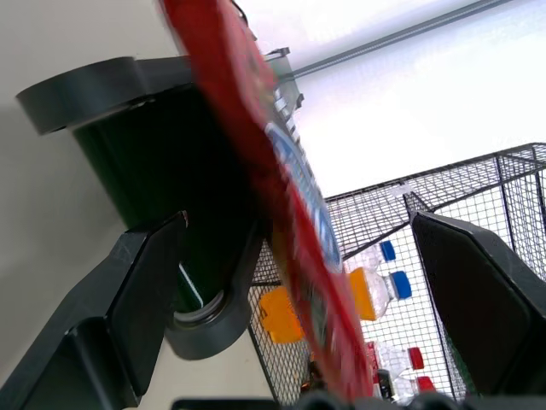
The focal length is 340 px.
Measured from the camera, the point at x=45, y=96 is 9.2 cm away.
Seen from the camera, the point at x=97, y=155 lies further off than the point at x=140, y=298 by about 3.6 cm.
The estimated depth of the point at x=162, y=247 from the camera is 8.4 cm.
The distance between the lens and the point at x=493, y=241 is 7.6 cm.
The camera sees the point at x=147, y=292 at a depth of 7.4 cm.
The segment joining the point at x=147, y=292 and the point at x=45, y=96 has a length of 6.3 cm.
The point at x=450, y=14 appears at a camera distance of 76.2 cm.
